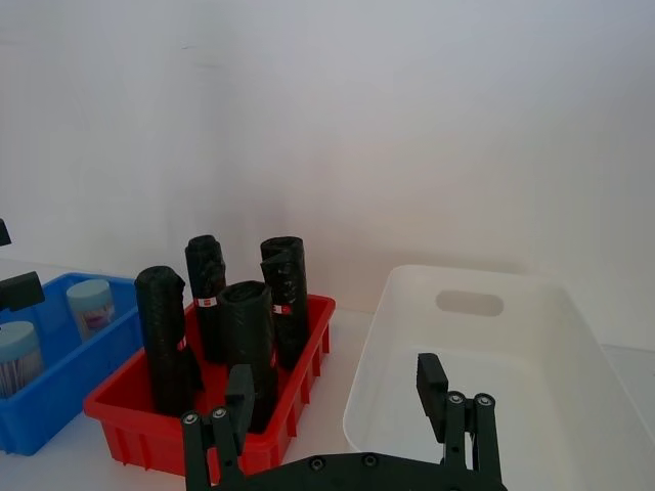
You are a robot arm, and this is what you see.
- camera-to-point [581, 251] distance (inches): 19.5
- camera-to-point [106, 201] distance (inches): 26.5
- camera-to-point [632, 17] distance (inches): 15.7
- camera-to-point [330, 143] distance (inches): 21.1
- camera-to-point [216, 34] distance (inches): 20.6
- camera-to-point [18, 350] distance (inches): 16.3
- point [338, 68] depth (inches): 19.5
